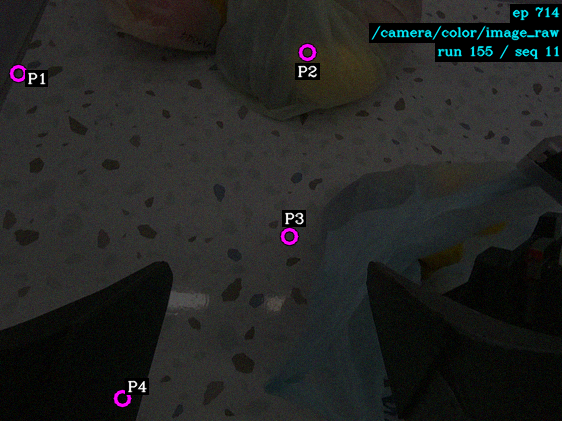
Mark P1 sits 40.8 cm from the camera.
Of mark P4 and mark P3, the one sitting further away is mark P3.
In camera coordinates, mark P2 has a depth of 34.6 cm.
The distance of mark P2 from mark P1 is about 35.0 cm.
